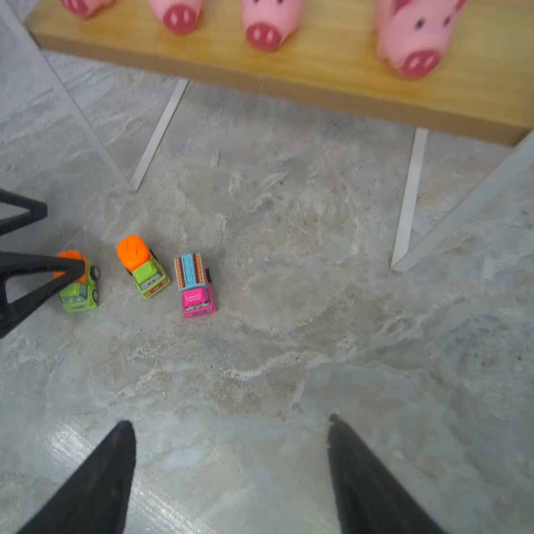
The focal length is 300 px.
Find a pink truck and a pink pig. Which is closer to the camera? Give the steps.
Pink truck: at (193, 277), depth ≈ 26.2 cm
Pink pig: at (270, 17), depth ≈ 14.3 cm
Comparison: 14.3 < 26.2
Closer: pink pig
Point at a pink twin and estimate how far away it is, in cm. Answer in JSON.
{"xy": [415, 25], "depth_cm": 12.7}
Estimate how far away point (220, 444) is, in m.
0.249
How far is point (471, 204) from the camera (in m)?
0.174
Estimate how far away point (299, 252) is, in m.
0.297
